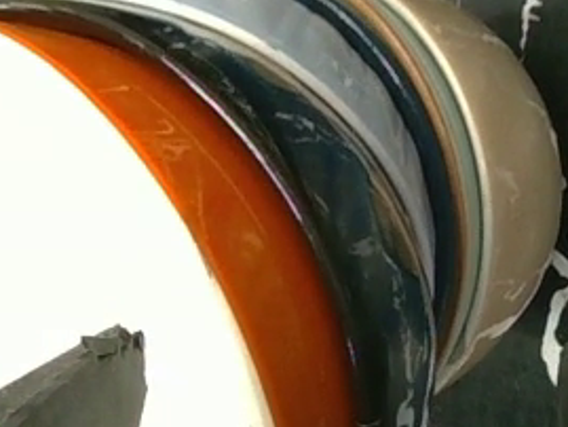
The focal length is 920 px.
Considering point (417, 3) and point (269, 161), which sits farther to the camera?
point (417, 3)

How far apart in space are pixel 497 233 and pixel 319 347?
86 mm

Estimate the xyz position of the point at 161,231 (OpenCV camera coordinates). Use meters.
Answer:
(-0.015, 0.002, 0.119)

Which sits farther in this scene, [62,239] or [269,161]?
[62,239]

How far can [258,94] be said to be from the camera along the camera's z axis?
135 mm

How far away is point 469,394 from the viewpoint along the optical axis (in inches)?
11.26

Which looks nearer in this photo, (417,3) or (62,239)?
(62,239)

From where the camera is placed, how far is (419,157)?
178 millimetres

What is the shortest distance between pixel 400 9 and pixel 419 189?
0.047 m

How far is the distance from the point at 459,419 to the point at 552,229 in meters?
0.090

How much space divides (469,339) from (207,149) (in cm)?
10.1

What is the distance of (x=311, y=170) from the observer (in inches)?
5.16

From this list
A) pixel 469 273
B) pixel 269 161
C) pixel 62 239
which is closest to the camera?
pixel 269 161

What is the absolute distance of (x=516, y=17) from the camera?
0.250 m

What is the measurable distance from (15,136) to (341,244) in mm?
59

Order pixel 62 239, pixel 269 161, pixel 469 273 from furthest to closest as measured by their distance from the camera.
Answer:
pixel 469 273, pixel 62 239, pixel 269 161

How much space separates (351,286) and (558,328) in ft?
0.479

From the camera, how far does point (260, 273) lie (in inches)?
4.62

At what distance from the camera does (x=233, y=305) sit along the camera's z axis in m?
0.114

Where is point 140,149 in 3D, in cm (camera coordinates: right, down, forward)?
(-1.8, -0.8, 11.8)

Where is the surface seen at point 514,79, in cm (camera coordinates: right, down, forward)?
(5.6, -3.2, 21.6)

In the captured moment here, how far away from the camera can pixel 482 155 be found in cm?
19.0

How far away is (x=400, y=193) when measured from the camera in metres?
0.157
